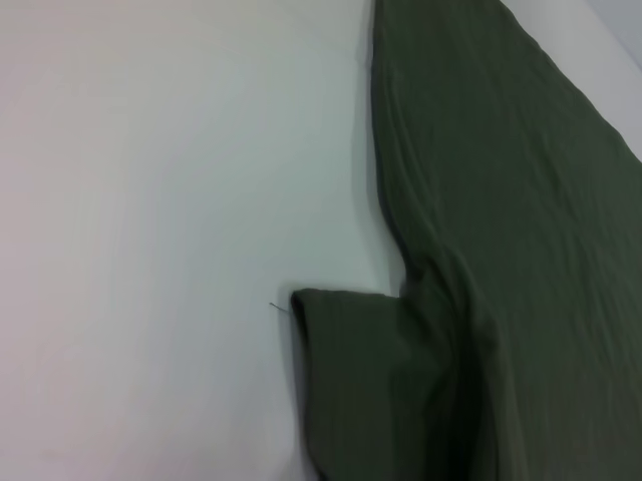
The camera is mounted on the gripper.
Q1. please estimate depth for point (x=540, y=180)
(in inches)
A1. 18.9

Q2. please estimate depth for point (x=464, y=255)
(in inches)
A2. 13.8

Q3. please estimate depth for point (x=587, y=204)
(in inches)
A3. 21.0

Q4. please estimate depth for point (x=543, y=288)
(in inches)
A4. 16.0

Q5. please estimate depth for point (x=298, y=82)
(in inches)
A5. 12.2

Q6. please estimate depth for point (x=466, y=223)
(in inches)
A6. 14.6

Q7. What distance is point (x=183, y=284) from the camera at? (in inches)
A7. 8.3

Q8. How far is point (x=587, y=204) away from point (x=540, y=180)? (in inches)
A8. 3.2

